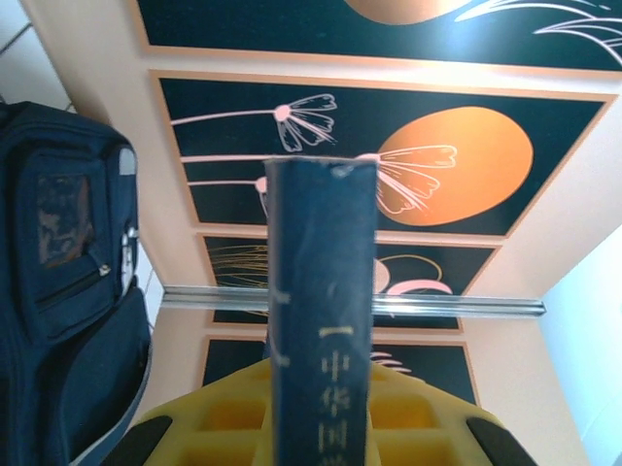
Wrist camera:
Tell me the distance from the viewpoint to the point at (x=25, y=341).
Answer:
31.2 cm
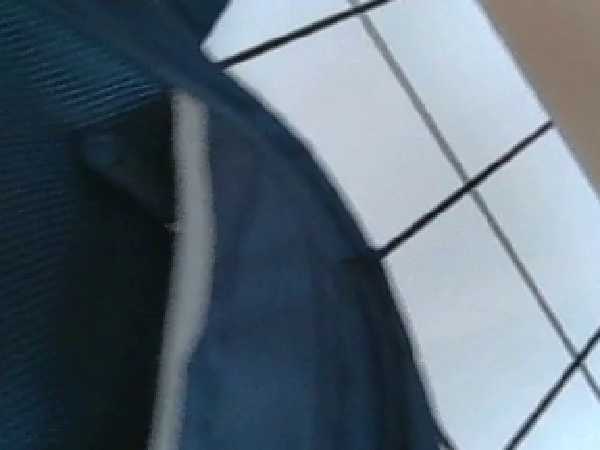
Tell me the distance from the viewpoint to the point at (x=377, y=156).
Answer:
34.2 cm
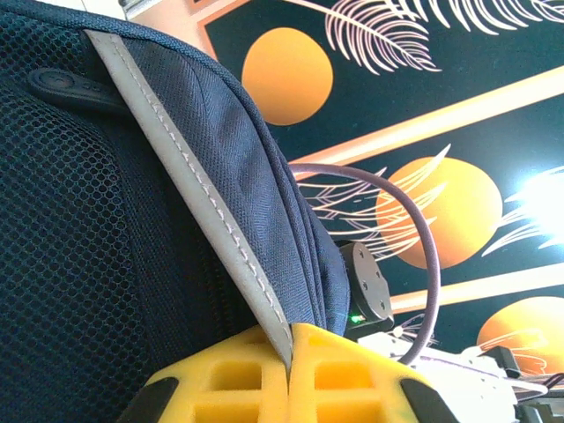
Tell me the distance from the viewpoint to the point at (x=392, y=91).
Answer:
63.4 cm
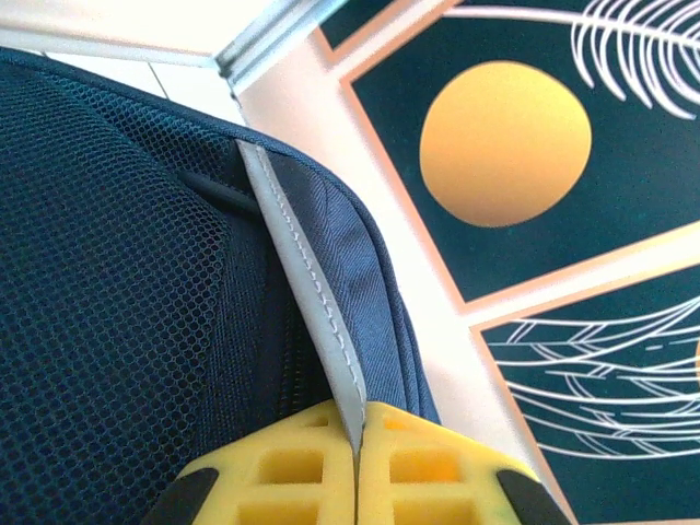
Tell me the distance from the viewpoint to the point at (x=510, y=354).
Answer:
54.8 cm
